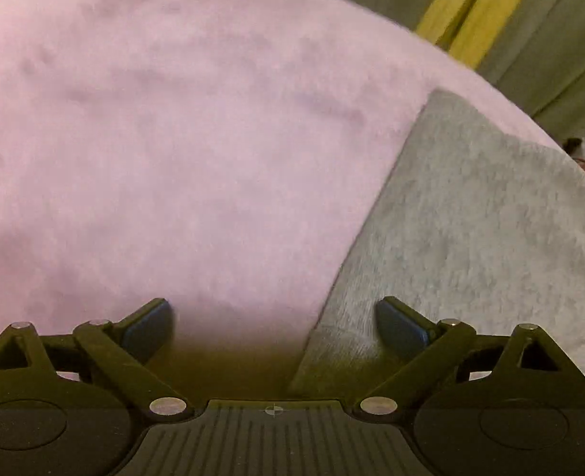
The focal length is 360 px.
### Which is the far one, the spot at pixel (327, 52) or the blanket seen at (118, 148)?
the spot at pixel (327, 52)

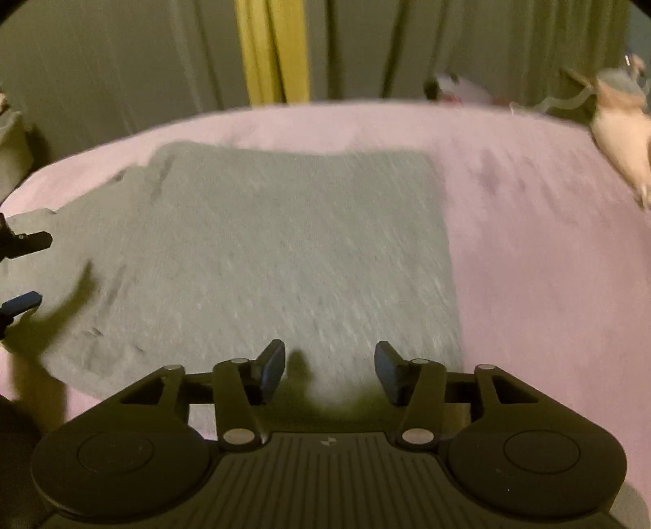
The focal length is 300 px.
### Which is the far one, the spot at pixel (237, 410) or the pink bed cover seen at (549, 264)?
the pink bed cover seen at (549, 264)

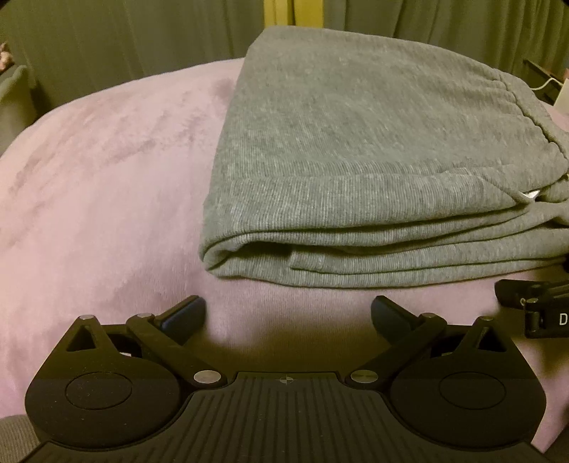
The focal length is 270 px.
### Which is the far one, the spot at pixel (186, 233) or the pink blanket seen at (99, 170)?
the pink blanket seen at (99, 170)

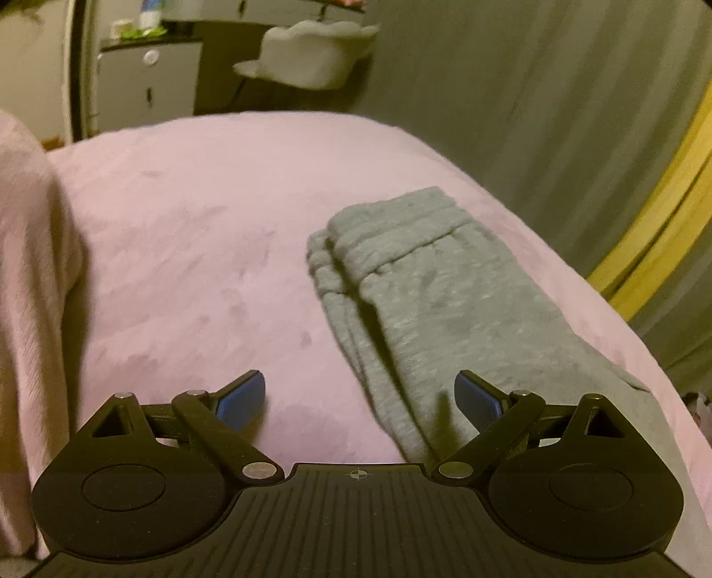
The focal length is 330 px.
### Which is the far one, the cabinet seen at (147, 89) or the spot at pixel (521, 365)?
the cabinet seen at (147, 89)

